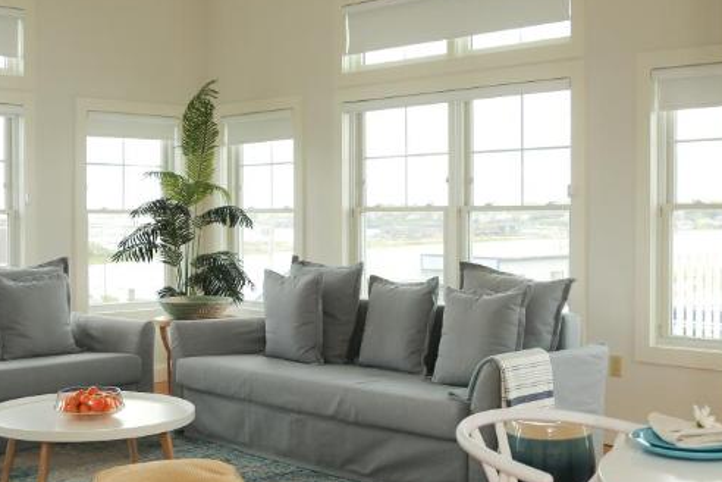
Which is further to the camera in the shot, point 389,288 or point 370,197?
point 370,197

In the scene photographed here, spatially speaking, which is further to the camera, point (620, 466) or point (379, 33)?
point (379, 33)

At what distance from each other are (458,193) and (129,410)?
109 inches

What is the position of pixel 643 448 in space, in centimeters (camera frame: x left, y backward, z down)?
(-62, -222, 46)

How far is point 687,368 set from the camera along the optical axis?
17.2 feet

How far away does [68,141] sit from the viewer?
7.18 m

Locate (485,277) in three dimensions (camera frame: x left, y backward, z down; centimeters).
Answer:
(-62, -502, 18)

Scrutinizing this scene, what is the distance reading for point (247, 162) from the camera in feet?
25.5

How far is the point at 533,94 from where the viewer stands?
594cm

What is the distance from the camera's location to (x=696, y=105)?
521cm

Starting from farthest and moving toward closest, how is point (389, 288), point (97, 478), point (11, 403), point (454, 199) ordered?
point (454, 199), point (389, 288), point (11, 403), point (97, 478)

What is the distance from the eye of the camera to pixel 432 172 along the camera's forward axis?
651 cm

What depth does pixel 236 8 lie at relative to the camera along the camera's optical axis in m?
7.70

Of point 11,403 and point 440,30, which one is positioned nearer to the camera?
point 11,403

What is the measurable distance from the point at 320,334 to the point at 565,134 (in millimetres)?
1830

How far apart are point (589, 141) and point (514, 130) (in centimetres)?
59

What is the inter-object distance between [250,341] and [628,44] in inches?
106

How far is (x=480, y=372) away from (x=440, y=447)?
1.35 feet

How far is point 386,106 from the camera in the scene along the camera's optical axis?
21.9 feet

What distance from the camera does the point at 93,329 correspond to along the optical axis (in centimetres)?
593

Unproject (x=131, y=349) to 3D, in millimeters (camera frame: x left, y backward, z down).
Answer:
(1324, -5784, 621)

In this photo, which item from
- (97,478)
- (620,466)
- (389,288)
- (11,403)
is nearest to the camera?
(620,466)

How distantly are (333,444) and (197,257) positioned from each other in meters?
2.77
